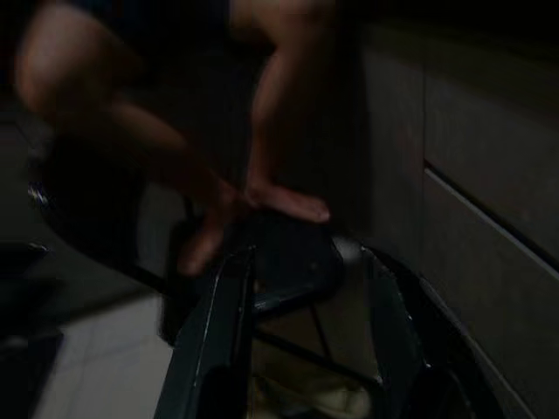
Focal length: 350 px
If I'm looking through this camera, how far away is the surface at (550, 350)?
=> 348 mm
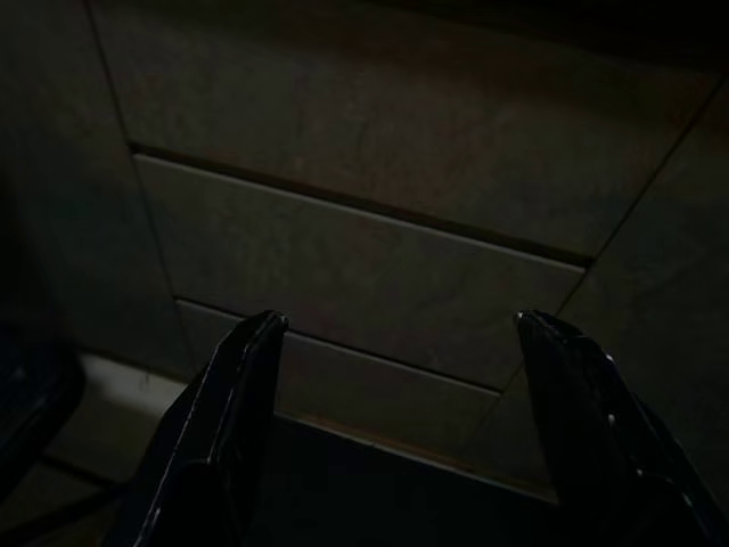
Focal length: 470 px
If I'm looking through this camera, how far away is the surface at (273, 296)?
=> 578 mm
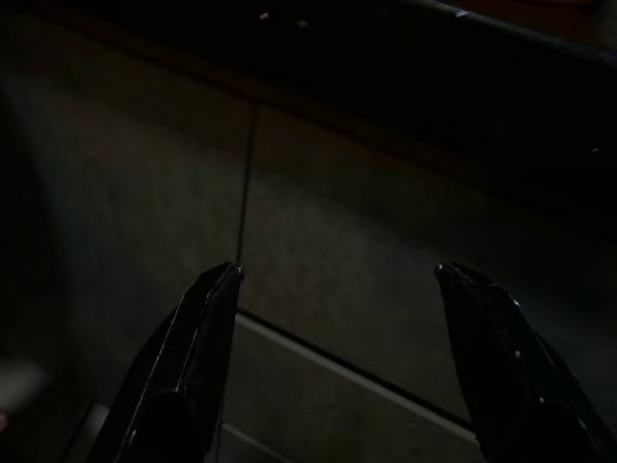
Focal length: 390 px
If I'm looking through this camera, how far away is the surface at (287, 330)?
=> 282 mm
